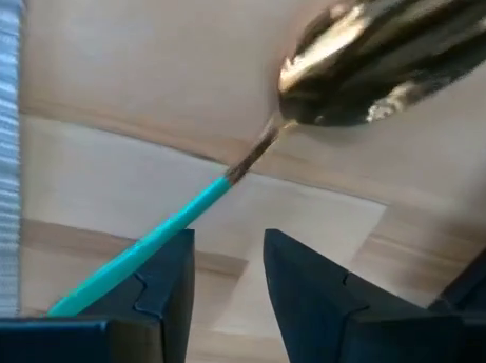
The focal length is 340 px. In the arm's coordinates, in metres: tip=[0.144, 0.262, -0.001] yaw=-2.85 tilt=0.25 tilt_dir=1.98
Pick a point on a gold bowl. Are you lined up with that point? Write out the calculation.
Gold bowl: pixel (385, 57)
Where the gripper would land: (231, 229)
Offset right in the picture ≈ 0.033 m
Offset up in the picture ≈ 0.057 m
Picture right, in the arm's axes = (cos(yaw), sin(yaw)) = (cos(-2.85), sin(-2.85)) = (-0.958, -0.287)
Picture up, in the arm's axes = (-sin(yaw), cos(yaw)) = (0.287, -0.958)
Move = offset right · picture right + offset up · picture up = 0.033 · (-0.958, -0.287) + 0.057 · (0.287, -0.958) = (-0.015, -0.064) m
Target = tip + move = (0.144, 0.262) + (-0.015, -0.064) = (0.129, 0.198) m
Length of the move = √((-0.015)² + (-0.064)²) = 0.066 m
Lined up (within 0.02 m)? 0.066 ≥ 0.02, so no
